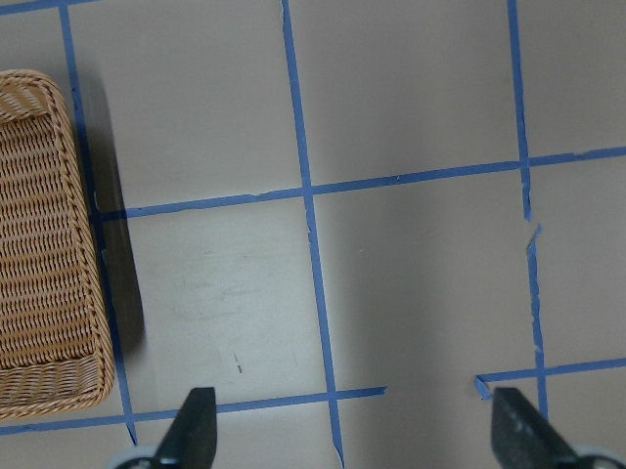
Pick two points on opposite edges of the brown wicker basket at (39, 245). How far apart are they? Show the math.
Physical span ≈ 32.3 cm
Edges: (57, 86), (57, 411)
Span in the image = 411 − 86 = 325 px
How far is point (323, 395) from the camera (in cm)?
52.5
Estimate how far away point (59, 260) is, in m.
0.502
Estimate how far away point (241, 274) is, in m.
0.513
